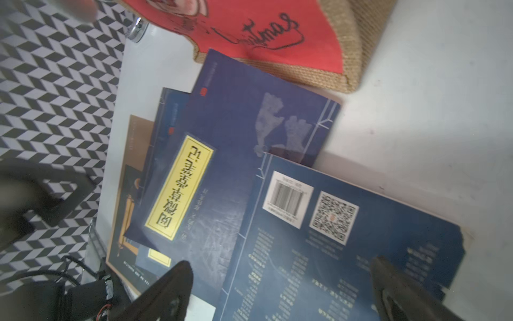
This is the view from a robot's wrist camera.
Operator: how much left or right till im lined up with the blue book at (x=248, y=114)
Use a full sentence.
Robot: Measured sideways from the fingers, the position of the blue book at (x=248, y=114) is 1.5 cm left.
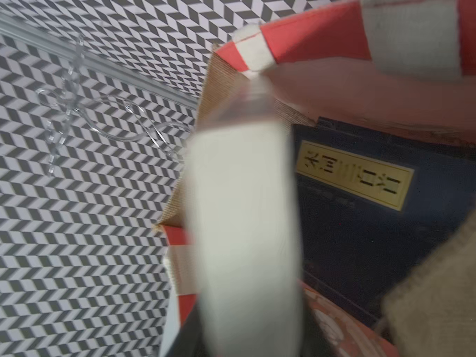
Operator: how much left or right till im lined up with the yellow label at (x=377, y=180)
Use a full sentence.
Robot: Measured sideways from the fingers, the position of the yellow label at (x=377, y=180) is 10.7 cm right.
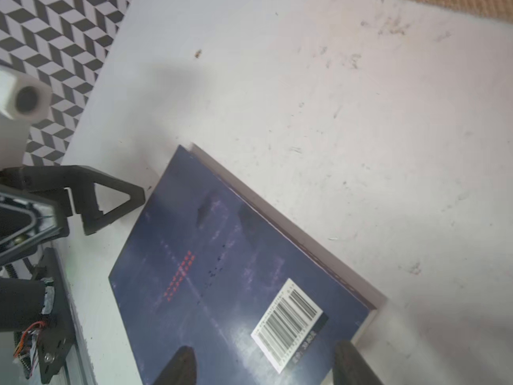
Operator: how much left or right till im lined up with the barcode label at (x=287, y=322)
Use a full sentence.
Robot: Measured sideways from the fingers, the position of the barcode label at (x=287, y=322) is 2.4 cm right.
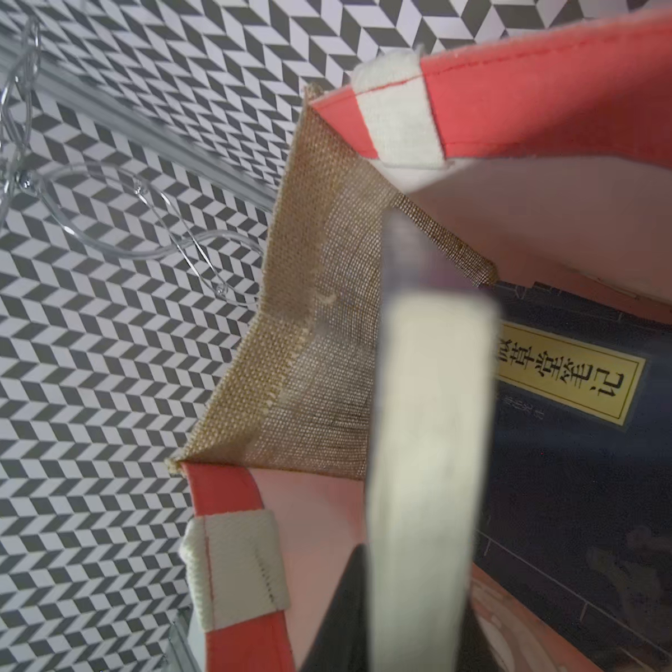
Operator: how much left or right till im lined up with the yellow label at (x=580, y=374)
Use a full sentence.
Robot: Measured sideways from the fingers, the position of the yellow label at (x=580, y=374) is 10.5 cm right.
